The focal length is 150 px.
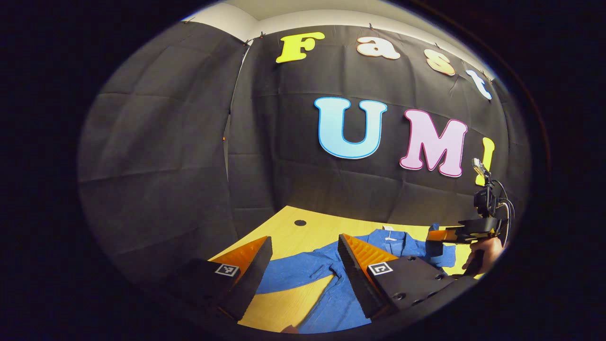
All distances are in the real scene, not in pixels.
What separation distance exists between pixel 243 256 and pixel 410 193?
0.733 metres

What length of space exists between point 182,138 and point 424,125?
1080 millimetres

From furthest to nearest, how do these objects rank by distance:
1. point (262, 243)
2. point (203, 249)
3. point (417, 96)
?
point (203, 249) → point (417, 96) → point (262, 243)

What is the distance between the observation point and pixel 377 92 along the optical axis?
0.512 metres

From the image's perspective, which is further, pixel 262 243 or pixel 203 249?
pixel 203 249

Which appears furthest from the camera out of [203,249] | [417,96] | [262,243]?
[203,249]

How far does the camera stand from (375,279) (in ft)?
0.190

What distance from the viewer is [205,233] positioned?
2.112 feet

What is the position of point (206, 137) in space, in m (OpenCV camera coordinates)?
(-0.485, -0.210, 0.621)

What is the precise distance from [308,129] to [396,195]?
1.782ft

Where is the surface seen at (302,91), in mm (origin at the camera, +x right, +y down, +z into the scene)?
(-9, -447, 620)

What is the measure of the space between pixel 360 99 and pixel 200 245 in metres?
1.155

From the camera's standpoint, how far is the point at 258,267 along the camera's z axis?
9.4 centimetres

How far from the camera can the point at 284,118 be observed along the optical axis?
0.697 m

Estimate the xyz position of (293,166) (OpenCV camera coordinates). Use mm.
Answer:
(-52, -47, 751)

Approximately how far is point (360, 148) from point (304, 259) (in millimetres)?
527

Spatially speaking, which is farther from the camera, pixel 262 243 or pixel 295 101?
pixel 295 101

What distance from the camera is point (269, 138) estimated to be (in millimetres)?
762

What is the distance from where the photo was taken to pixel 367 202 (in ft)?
2.221

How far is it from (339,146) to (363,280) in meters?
0.617

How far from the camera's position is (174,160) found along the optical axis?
1.613 ft

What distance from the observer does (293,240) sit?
0.516 metres
